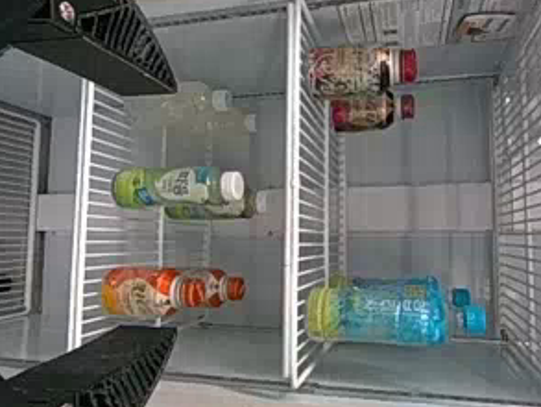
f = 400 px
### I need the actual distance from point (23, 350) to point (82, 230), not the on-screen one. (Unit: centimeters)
roughly 30.3 centimeters

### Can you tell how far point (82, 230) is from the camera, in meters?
roughly 0.535 meters

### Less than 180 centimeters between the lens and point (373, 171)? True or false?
true

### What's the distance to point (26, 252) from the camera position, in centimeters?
roughly 100.7 centimeters

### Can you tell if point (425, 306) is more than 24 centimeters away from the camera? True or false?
true

